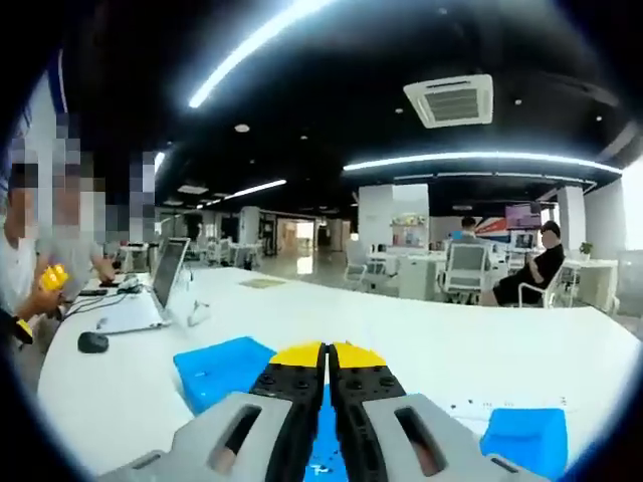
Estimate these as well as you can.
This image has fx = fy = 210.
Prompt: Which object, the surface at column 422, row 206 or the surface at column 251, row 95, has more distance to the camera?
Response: surface at column 422, row 206

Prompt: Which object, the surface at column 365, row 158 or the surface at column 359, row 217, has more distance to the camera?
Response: surface at column 359, row 217

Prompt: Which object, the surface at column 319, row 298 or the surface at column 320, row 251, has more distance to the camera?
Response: surface at column 320, row 251

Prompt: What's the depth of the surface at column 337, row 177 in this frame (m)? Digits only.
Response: 4.59

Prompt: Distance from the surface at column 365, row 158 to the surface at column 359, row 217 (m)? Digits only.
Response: 1.45

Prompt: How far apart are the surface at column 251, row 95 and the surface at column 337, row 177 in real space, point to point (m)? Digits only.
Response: 2.87

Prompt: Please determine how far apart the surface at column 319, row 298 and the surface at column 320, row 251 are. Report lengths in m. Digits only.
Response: 3.75

